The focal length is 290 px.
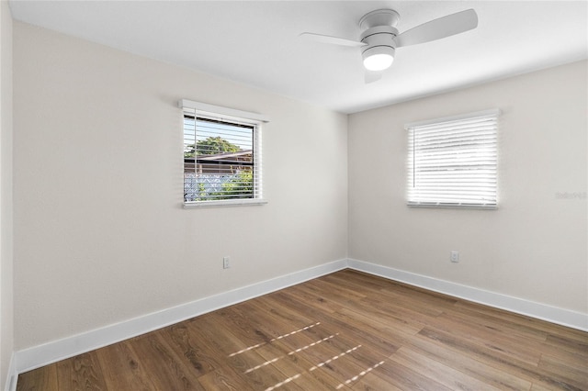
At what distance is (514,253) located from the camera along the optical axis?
2.93 meters

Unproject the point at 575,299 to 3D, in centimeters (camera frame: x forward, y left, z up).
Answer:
(260, -250, -93)

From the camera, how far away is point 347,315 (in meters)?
2.85

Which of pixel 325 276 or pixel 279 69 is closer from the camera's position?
pixel 279 69

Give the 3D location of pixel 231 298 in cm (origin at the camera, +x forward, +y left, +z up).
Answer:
(309, 66, -109)

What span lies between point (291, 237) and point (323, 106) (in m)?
1.83

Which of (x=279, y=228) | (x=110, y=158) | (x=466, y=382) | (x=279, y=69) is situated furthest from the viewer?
(x=279, y=228)

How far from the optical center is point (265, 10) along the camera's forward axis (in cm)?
185

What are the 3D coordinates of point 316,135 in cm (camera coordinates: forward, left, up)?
(396, -31, 82)

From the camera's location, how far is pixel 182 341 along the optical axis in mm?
2348

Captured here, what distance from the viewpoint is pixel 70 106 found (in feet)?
7.04

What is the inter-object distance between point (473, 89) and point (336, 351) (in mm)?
2985

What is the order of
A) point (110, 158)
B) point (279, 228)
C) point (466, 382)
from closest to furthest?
point (466, 382), point (110, 158), point (279, 228)

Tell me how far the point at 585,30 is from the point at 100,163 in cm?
371

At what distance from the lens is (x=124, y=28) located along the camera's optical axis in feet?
6.79

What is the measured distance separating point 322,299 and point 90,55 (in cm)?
307

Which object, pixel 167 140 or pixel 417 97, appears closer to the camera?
pixel 167 140

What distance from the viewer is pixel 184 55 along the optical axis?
2.47 m

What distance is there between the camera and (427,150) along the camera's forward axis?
3.54 meters

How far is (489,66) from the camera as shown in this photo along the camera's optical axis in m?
2.67

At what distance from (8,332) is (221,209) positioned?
173 cm

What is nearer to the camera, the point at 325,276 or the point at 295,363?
the point at 295,363

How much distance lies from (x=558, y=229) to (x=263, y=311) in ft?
9.40
